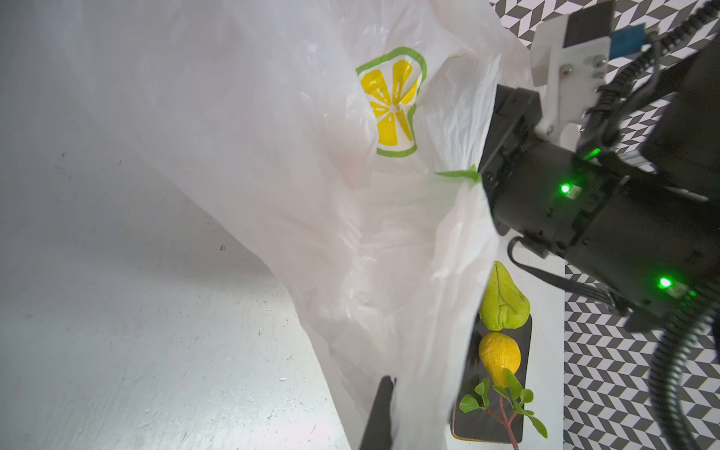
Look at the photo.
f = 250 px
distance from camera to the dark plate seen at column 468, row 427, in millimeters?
337 mm
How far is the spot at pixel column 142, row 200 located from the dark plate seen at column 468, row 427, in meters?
0.42 m
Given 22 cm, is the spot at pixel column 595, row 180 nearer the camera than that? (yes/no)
yes
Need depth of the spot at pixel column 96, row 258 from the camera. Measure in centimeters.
15 cm
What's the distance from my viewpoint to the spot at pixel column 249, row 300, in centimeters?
20 cm
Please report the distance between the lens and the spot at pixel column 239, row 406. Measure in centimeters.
19 cm
